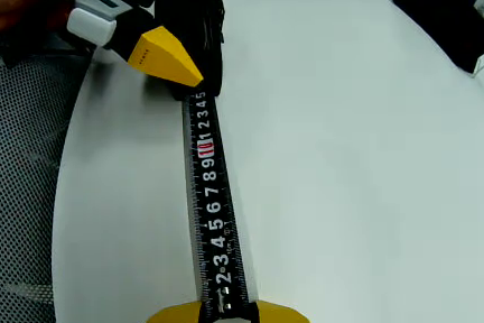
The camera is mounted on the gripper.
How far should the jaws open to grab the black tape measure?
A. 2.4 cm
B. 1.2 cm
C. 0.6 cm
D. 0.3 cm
A
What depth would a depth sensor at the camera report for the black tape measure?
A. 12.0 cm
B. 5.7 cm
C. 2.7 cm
A
